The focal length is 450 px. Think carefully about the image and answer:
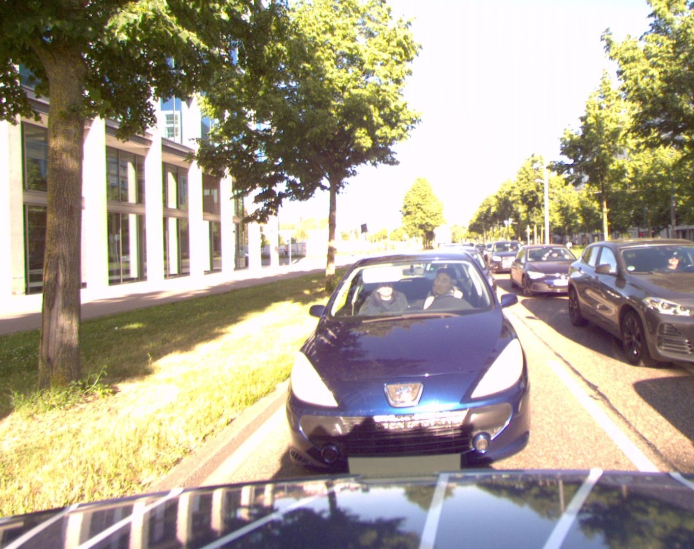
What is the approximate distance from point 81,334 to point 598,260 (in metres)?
10.2

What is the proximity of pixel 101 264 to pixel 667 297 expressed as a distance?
71.0ft

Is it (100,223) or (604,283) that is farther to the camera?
(100,223)

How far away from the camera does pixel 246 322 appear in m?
10.5

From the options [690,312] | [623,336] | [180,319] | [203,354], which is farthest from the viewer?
[180,319]

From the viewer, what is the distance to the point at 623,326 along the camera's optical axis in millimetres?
4938

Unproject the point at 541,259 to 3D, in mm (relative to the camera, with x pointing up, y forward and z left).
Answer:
(441, 12551, -5904)

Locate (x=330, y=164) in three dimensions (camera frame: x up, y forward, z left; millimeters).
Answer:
(3720, 15425, 420)

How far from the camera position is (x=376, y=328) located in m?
4.51

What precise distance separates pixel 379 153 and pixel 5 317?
1084 centimetres

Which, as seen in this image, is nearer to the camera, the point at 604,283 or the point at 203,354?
the point at 604,283

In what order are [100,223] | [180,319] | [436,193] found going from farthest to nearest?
[436,193] > [100,223] > [180,319]

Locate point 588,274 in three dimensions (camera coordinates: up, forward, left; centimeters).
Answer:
(-1, 670, -398)

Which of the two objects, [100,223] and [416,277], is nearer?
[416,277]

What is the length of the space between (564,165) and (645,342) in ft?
72.6

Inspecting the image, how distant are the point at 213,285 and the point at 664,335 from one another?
66.8ft

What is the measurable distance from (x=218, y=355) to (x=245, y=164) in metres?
8.40

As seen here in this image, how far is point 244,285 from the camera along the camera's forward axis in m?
22.2

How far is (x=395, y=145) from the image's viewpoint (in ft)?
43.2

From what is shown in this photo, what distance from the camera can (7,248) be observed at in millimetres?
17591

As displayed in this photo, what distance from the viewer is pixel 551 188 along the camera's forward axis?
38.2m

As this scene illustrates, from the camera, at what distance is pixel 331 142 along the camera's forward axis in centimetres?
1181

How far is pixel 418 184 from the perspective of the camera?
2076 inches
